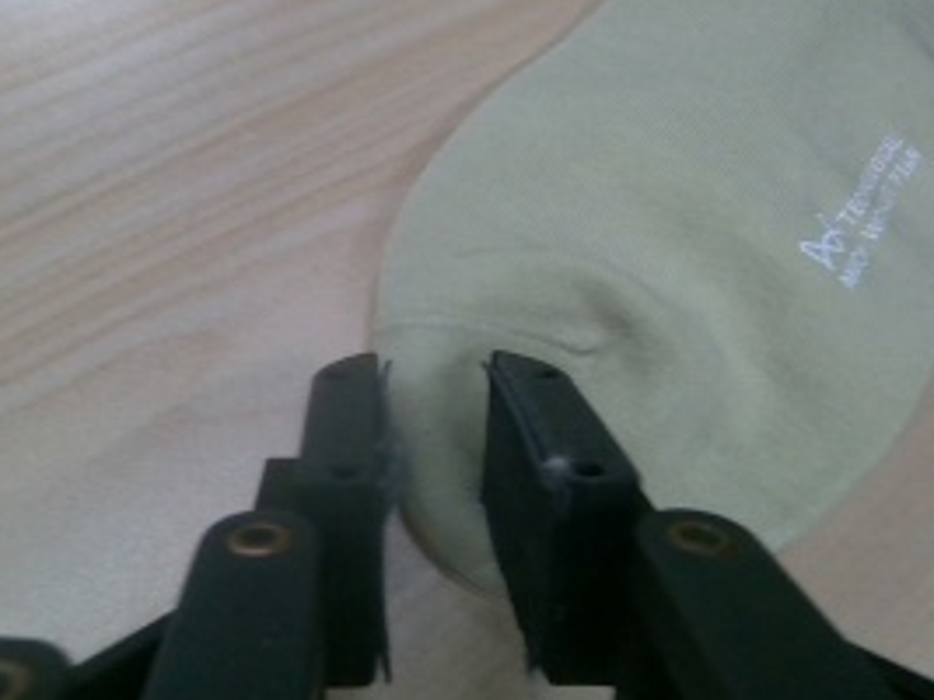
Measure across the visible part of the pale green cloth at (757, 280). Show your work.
Real size ≈ 9.2 cm
Edges: (477, 113), (924, 380)
Size in pixels = sqrt((924 - 477)^2 + (380 - 113)^2) = 521 px
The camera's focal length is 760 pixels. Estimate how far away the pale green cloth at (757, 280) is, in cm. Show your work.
Distance from the camera = focal length * real size / size in pixels = 760 * 9.2 / 521 = 13.4 cm
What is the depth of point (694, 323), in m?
0.113
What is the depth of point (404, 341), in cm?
10.4
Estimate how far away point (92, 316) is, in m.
0.119
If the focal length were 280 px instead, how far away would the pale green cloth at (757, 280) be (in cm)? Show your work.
Distance from the camera = focal length * real size / size in pixels = 280 * 9.2 / 521 = 4.9 cm
